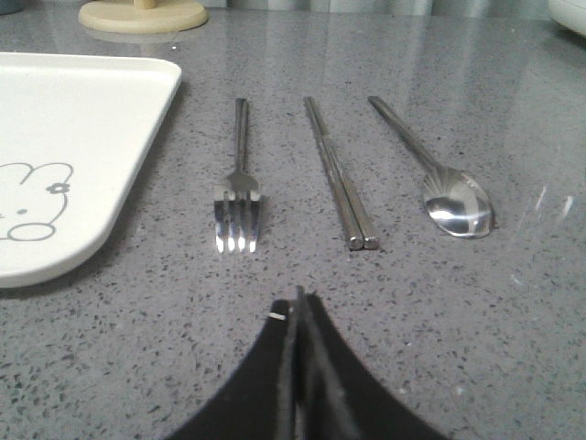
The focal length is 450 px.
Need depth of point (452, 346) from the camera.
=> 17.1 centimetres, roughly.
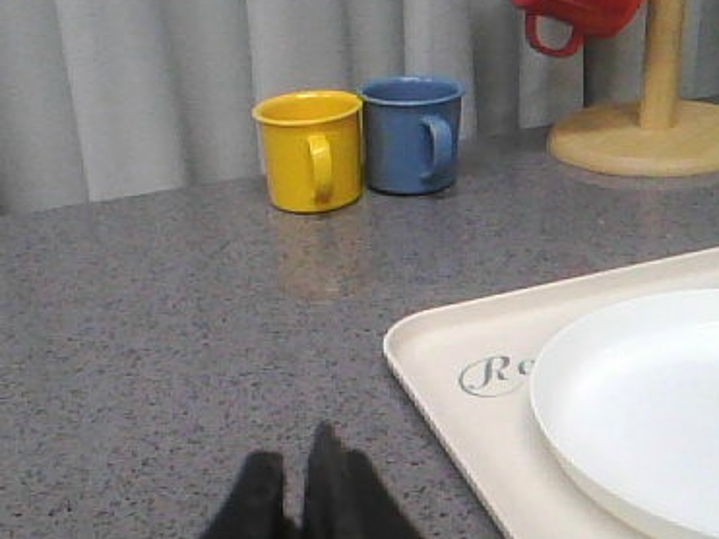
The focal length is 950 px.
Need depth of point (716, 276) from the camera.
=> 52.5 centimetres, roughly.
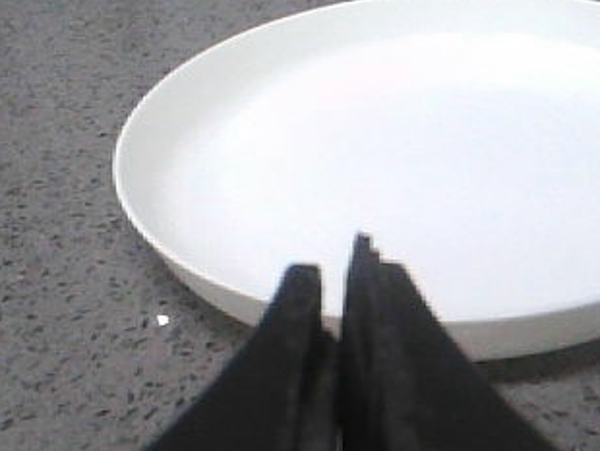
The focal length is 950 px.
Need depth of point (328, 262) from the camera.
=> 24.6 centimetres, roughly.
